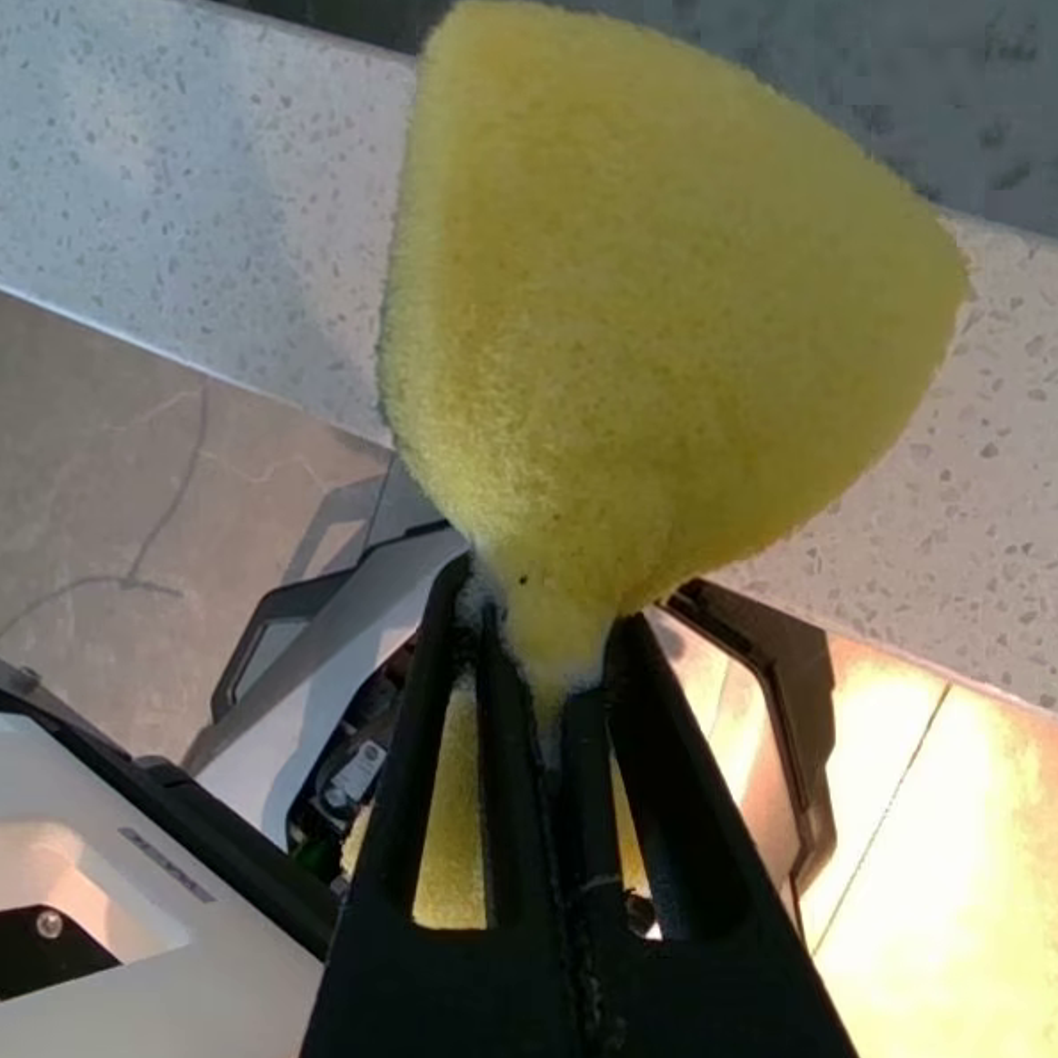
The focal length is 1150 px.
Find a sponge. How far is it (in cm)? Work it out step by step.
Pixel: (648, 294)
Endpoints: (402, 460), (811, 112)
Size in pixels = sqrt((811 - 402)^2 + (460 - 112)^2) = 537 px
Actual size: about 5.3 cm
Depth = focal length * actual size / size in pixels = 1150 * 5.3 / 537 = 11.4 cm
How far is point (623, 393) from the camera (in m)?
0.104
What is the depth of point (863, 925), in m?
1.198
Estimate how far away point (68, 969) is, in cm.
43.3
